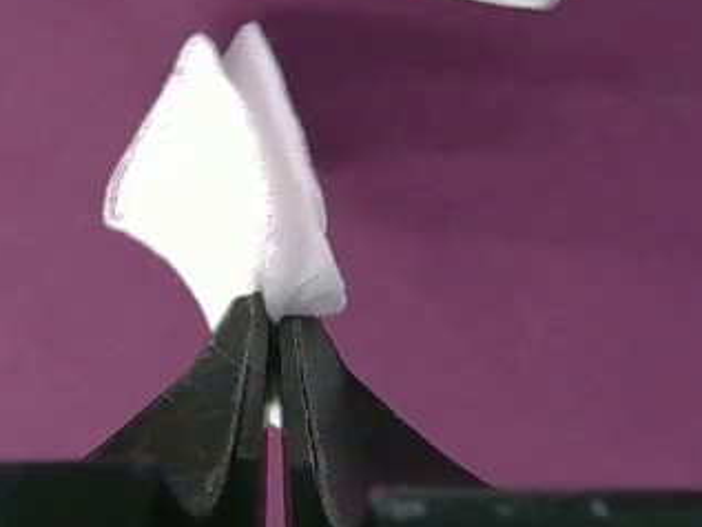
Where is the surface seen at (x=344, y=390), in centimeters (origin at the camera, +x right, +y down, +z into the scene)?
(-0.1, 1.5, 10.2)

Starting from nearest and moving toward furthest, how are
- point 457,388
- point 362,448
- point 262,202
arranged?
point 362,448, point 262,202, point 457,388

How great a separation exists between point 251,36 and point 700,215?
10.0 cm

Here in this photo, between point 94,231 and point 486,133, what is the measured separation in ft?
0.351

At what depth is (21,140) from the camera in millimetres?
209

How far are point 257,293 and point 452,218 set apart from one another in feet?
0.241

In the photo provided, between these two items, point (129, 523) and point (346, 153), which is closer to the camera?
point (129, 523)

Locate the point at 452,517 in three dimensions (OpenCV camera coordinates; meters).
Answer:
(0.004, 0.009, 0.034)

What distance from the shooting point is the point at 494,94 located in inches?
6.87

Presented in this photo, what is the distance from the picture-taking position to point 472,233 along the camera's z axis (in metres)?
0.200

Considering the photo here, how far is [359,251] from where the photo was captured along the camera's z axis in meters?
0.211

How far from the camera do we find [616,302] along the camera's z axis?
206 mm

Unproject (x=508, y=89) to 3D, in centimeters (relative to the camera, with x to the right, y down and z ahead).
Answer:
(3.1, -3.4, 17.3)

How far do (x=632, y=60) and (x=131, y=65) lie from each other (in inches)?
4.05

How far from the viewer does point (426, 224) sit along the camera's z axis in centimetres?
20.1

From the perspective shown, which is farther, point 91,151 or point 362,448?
point 91,151

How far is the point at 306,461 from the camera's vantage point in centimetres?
8.2

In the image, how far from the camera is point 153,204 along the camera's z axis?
0.512ft

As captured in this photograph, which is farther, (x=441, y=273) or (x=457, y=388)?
(x=457, y=388)

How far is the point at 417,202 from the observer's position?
197 mm

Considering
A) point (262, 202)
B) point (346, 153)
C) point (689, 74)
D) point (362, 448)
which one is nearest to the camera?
point (362, 448)

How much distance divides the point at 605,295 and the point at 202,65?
0.351 ft

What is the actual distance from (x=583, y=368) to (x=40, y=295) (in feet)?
0.496
